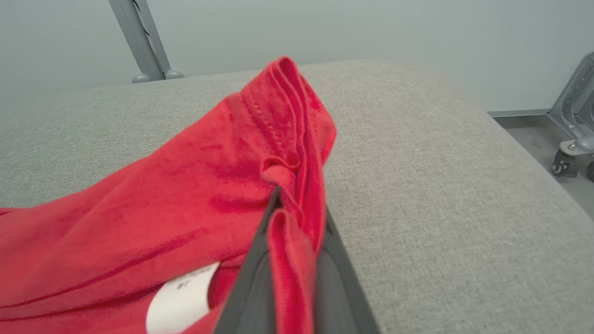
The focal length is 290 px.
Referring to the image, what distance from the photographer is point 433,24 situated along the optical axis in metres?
0.598

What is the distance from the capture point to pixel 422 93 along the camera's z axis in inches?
10.82

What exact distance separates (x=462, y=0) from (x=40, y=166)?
2.367ft

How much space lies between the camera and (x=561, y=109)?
0.720 meters

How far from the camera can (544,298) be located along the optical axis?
134mm

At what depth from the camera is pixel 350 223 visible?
0.169 m

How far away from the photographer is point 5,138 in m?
0.236

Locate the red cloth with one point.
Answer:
(134, 212)

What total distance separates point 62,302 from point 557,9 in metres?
0.911

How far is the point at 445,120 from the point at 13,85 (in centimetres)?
83.0

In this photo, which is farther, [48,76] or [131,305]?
[48,76]

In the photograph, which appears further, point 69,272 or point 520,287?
point 520,287

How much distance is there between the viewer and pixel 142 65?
609 millimetres

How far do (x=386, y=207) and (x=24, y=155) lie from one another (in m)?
0.276

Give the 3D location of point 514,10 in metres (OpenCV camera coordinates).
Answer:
(0.461, -0.332, 0.583)

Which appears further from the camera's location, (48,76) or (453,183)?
(48,76)

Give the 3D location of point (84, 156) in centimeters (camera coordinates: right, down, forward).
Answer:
(-16.1, -0.8, 21.3)

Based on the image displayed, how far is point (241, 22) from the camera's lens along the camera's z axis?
22.27 inches
